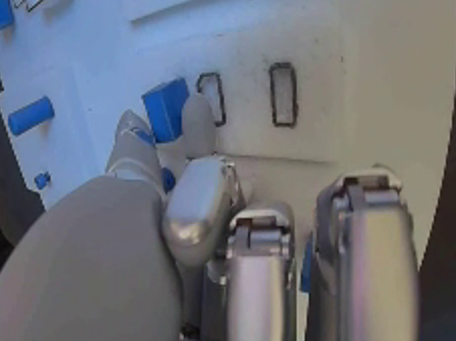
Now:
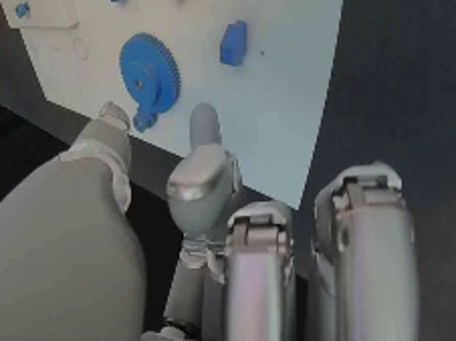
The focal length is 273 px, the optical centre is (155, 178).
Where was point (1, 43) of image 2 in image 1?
[17, 199]
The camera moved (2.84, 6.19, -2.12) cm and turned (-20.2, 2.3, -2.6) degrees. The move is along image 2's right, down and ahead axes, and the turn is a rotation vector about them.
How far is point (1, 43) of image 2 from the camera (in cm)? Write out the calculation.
In image 1: (17, 199)
Lens distortion: too large to triangulate
Estimated depth ≈ 40.4 cm
